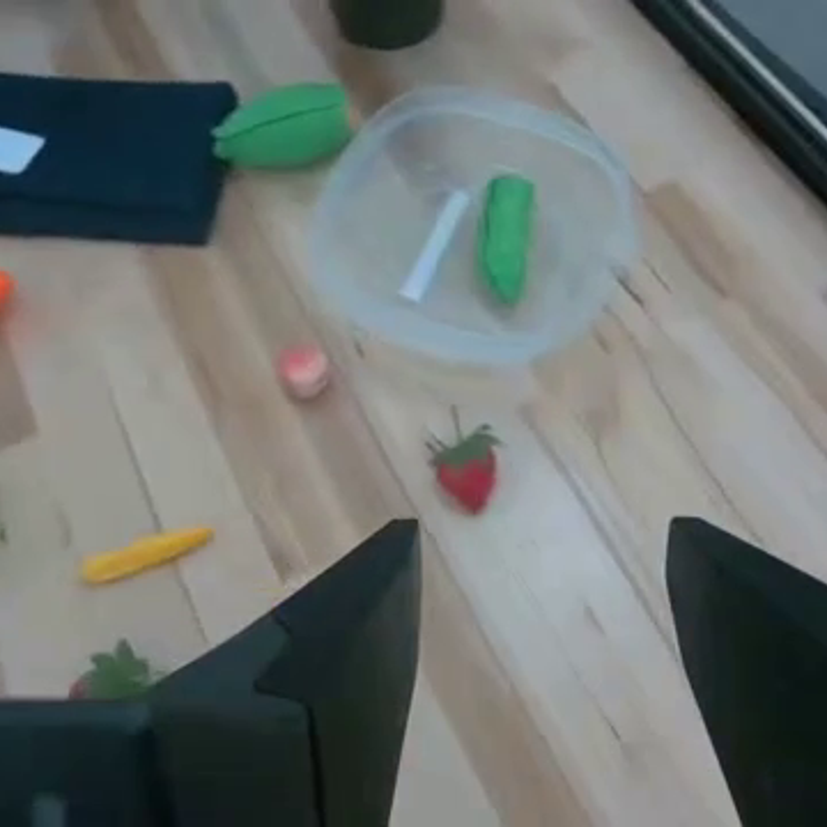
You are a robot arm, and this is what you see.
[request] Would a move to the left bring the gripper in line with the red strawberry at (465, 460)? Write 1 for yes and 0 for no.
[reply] 1
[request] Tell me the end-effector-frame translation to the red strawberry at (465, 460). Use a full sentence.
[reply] The hand-frame displacement from the fingertips to the red strawberry at (465, 460) is 1.6 centimetres left, 9.9 centimetres down and 25.4 centimetres forward.
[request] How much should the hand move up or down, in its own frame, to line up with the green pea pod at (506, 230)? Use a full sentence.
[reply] In the gripper's frame, the green pea pod at (506, 230) sits relative to its pointing line, up or down, at 0.5 centimetres up.
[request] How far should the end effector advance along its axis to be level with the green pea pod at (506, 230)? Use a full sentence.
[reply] Projected onto the approach axis, the distance from the fingertips to the green pea pod at (506, 230) comes to 34.8 centimetres.
